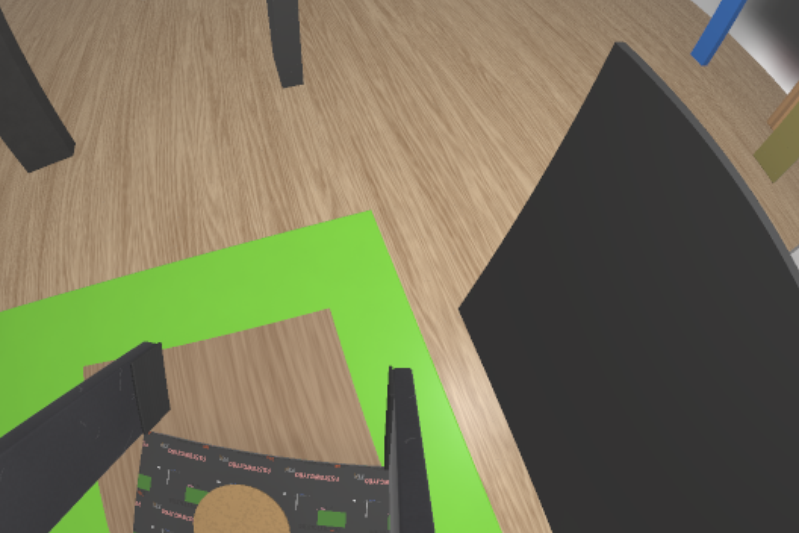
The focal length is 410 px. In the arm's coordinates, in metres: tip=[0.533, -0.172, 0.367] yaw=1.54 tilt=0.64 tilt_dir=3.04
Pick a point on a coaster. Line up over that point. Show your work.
Coaster: at (241, 530)
Spot straight below the gripper: (327, 435)
Offset right in the image ≈ -0.066 m
Offset up in the image ≈ -0.098 m
Image right, in the arm's axes = (cos(yaw), sin(yaw)) = (cos(1.54), sin(1.54)) = (0.031, 1.000)
Image up, in the arm's axes = (-sin(yaw), cos(yaw)) = (-1.000, 0.031)
Move = offset right × image right + offset up × image up = -0.066 × (0.031, 1.000) + (-0.098) × (-1.000, 0.031) = (0.096, -0.069) m
Target = tip + move = (0.533, -0.172) + (0.096, -0.069) = (0.629, -0.241) m
Distance to move = √(0.096² + (-0.069)²) = 0.118 m
Already lined up (within 0.02 m)? 0.118 ≥ 0.02, so no
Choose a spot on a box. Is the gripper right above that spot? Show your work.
Box: at (310, 503)
Spot straight below the gripper: (327, 435)
Offset right in the image ≈ -0.008 m
Offset up in the image ≈ -0.064 m
Image right, in the arm's axes = (cos(yaw), sin(yaw)) = (cos(1.54), sin(1.54)) = (0.031, 1.000)
Image up, in the arm's axes = (-sin(yaw), cos(yaw)) = (-1.000, 0.031)
Move = offset right × image right + offset up × image up = -0.008 × (0.031, 1.000) + (-0.064) × (-1.000, 0.031) = (0.064, -0.010) m
Target = tip + move = (0.533, -0.172) + (0.064, -0.010) = (0.597, -0.182) m
Distance to move = √(0.064² + (-0.010)²) = 0.065 m
Lined up (within 0.02 m)? 0.065 ≥ 0.02, so no
